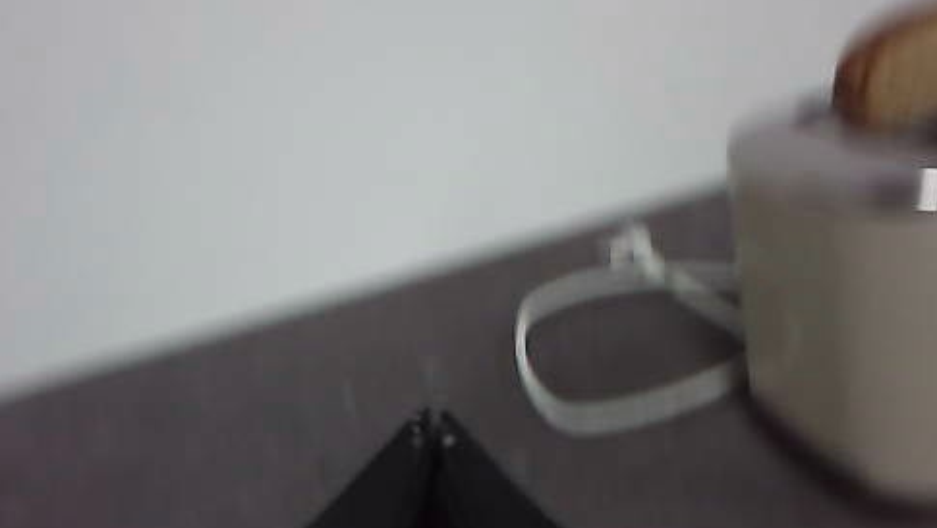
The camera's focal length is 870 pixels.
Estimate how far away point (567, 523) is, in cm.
47.9
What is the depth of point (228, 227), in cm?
79.7
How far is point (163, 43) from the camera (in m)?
0.730
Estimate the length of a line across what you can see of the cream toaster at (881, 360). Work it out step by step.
Actual span: about 16.7 cm
Endpoints: (881, 134), (881, 492)
Span in pixels = 492 - 134 = 358 px
